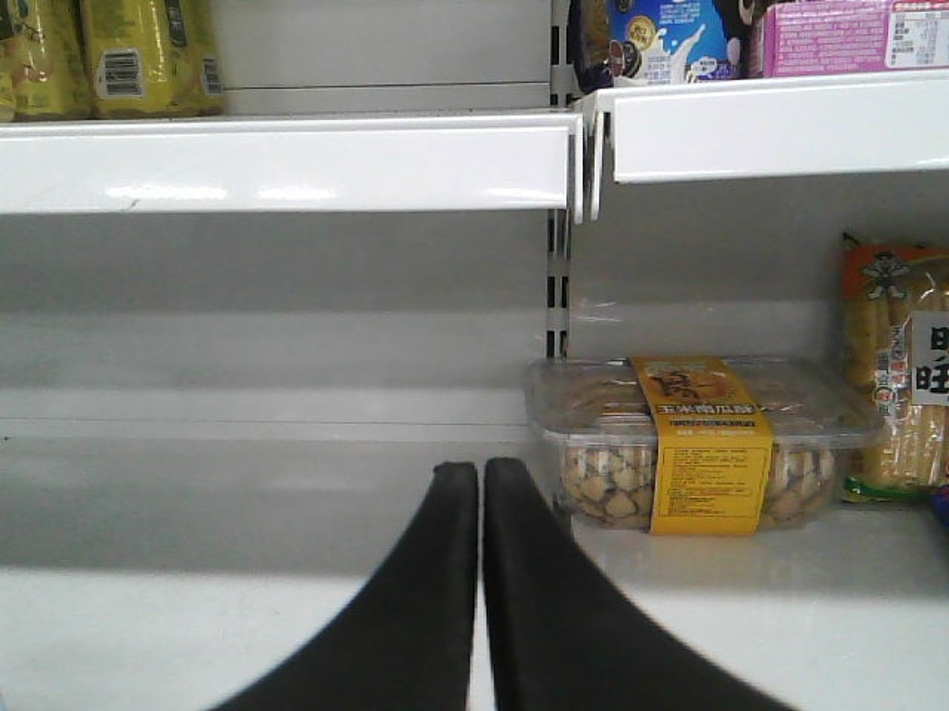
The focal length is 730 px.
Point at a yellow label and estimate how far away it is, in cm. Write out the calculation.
Location: (697, 445)
Endpoints: (658, 450), (773, 436)
Span in pixels = sqrt((773 - 658)^2 + (450 - 436)^2) = 116 px
Actual span: about 7.2 cm
Distance = focal length * actual span / span in pixels = 730 * 7.2 / 116 = 45.3 cm
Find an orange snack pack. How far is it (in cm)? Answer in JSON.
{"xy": [888, 371], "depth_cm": 54.5}
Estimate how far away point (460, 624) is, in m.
0.073
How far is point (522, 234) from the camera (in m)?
0.612
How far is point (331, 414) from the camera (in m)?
0.683
